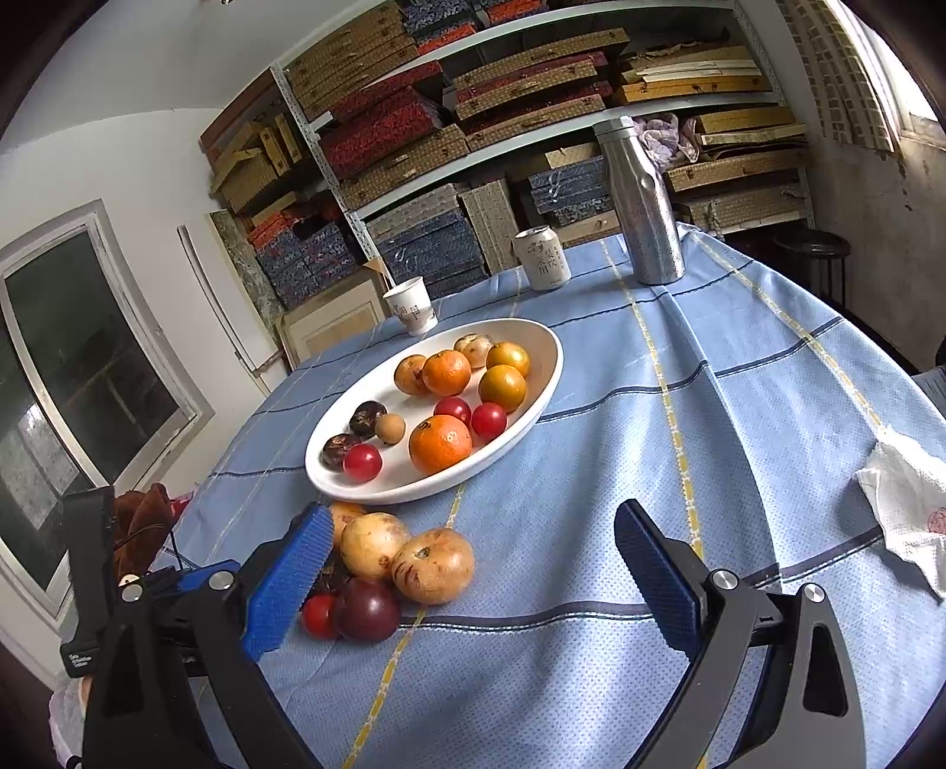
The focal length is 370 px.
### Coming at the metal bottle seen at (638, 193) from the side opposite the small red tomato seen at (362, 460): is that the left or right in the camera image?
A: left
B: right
B

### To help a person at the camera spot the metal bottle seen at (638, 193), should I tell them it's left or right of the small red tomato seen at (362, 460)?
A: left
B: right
B

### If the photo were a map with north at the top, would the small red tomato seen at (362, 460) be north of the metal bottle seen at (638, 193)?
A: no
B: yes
A

